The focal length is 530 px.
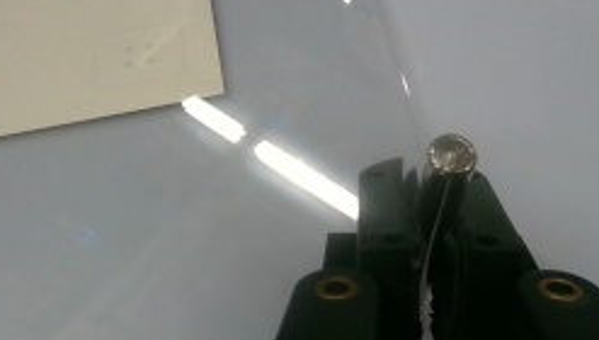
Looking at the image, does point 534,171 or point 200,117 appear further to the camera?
point 200,117

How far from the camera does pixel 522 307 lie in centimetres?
6.7

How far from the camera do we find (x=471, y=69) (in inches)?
6.43

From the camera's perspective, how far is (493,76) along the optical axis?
16.1 centimetres

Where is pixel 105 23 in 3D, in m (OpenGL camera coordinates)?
(-0.064, 0.049, -0.187)

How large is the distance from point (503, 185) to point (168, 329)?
9.4cm

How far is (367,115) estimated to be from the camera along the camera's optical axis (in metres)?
0.157

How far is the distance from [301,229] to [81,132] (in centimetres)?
7.3

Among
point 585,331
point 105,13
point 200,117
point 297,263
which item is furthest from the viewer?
point 105,13

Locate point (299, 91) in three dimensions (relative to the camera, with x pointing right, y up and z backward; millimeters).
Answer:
(1, 24, -164)

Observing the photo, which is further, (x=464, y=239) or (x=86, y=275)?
(x=86, y=275)

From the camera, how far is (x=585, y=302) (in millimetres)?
65

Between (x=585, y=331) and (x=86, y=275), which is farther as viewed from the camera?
(x=86, y=275)

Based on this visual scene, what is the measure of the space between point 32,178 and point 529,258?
13.5 cm

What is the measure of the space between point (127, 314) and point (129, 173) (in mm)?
41

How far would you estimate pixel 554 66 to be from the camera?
0.528 feet

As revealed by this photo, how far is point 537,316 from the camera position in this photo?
0.207 ft

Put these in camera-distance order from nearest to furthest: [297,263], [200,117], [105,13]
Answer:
[297,263] → [200,117] → [105,13]

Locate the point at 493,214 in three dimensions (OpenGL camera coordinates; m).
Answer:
(0.032, -0.007, -0.083)

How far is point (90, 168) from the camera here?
15.6cm

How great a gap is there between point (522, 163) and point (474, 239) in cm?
7.8

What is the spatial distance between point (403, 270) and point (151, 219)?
8.7 centimetres

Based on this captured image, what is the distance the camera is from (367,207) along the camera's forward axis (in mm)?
90
